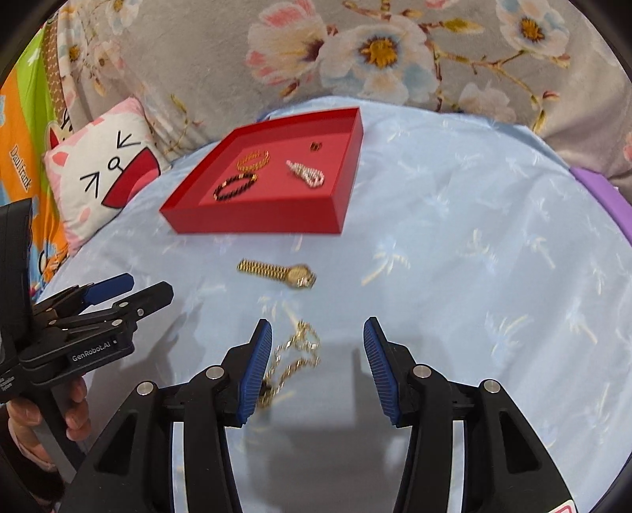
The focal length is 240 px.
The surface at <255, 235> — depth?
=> approximately 10.3 inches
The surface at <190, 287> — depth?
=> approximately 8.9 inches
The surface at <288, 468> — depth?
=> approximately 4.2 inches
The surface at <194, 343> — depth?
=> approximately 7.0 inches
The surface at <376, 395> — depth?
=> approximately 5.1 inches
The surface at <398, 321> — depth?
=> approximately 6.4 inches
